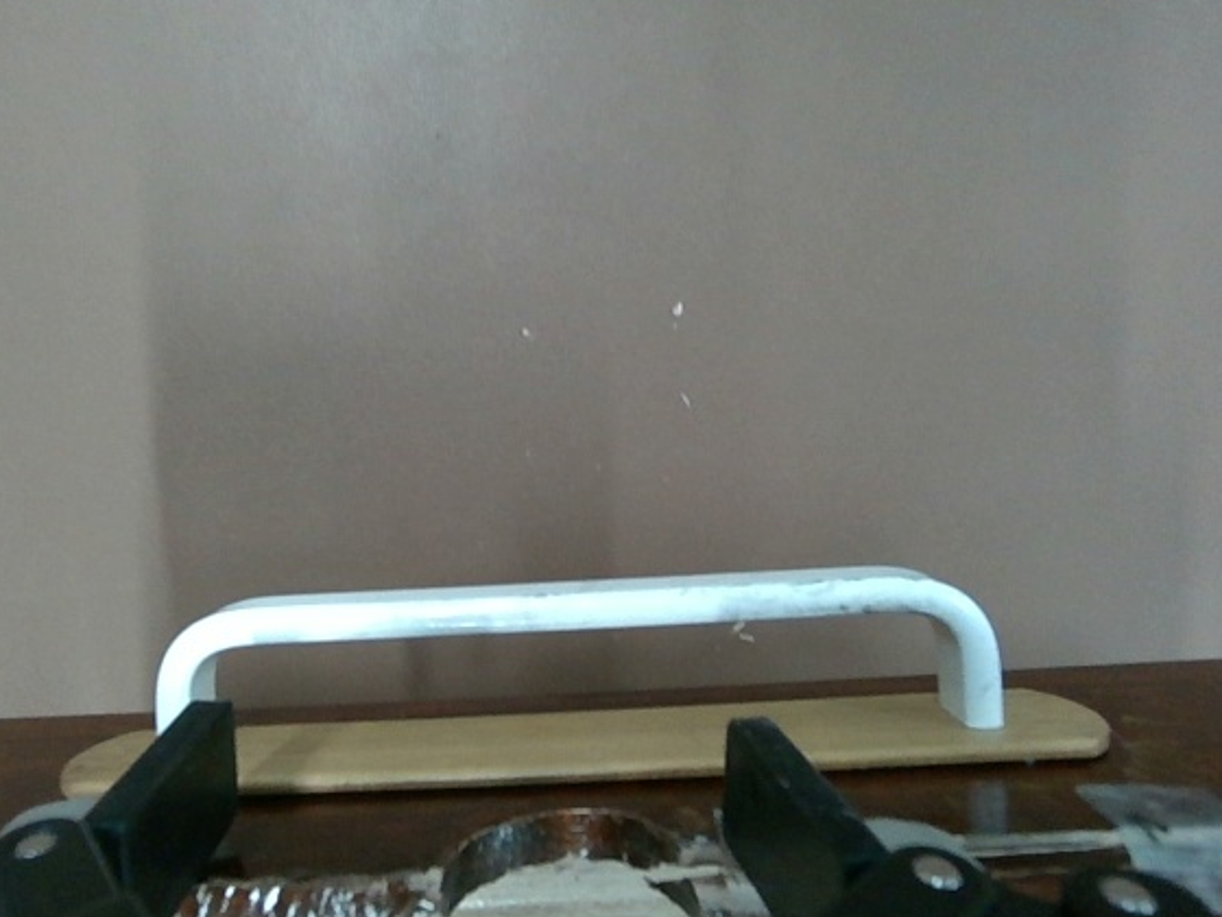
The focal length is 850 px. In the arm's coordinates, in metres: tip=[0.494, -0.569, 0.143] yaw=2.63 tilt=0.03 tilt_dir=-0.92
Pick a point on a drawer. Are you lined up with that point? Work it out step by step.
Drawer: at (574, 736)
Spot straight below the gripper: (522, 566)
Error right in the picture ≈ 0.018 m
Error up in the picture ≈ -0.005 m
Picture right, in the arm's axes = (cos(yaw), sin(yaw)) = (cos(2.63), sin(2.63)) = (-0.872, 0.490)
Picture up, in the arm's axes = (-sin(yaw), cos(yaw)) = (-0.490, -0.872)
Move = error right * picture right + error up * picture up = 0.018 * (-0.872, 0.490) + (-0.005) * (-0.490, -0.872) = (-0.013, 0.013) m
Target = tip + move = (0.494, -0.569) + (-0.013, 0.013) = (0.481, -0.556) m
Distance to move = sqrt((-0.013)^2 + 0.013^2) = 0.018 m
Lined up (within 0.02 m)? 0.018 < 0.02, so yes
